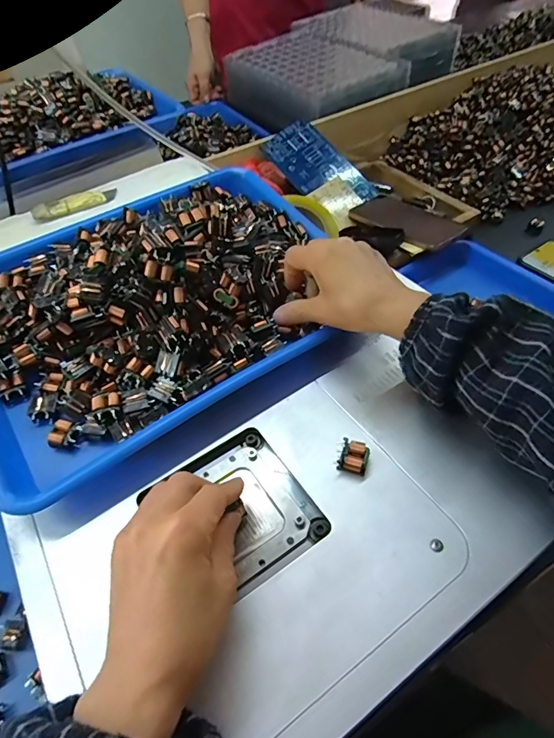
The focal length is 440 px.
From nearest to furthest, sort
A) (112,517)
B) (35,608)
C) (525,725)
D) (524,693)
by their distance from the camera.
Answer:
(35,608)
(112,517)
(525,725)
(524,693)

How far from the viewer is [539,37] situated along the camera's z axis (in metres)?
1.068

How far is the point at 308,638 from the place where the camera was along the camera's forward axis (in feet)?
0.787

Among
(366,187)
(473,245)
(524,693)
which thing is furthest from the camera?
(524,693)

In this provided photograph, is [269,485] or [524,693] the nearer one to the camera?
[269,485]

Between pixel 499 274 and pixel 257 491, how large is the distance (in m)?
0.480

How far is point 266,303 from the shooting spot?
379 millimetres

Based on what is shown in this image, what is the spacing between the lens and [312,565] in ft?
0.855

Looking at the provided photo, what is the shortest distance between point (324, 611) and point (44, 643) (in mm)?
158

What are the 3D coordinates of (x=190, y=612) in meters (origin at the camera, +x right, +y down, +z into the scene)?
(-0.040, 0.113, 0.203)

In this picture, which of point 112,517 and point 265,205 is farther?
point 265,205

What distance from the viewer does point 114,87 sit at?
0.664 meters

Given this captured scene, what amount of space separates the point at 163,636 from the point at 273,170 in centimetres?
66.1

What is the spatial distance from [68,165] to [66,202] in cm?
16.5

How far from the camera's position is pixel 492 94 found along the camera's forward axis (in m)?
0.762

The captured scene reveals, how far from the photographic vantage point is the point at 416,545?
0.861ft

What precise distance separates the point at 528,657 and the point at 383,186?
3.386ft

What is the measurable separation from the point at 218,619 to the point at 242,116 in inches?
40.81

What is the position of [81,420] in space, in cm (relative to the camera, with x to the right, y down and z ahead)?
(-14.5, 3.8, 32.3)

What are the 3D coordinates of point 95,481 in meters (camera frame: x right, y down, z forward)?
(-0.126, 0.078, 0.303)

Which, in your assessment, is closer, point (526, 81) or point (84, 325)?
point (84, 325)

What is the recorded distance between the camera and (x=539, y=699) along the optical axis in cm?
92.3

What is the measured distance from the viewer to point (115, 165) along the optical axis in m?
0.636
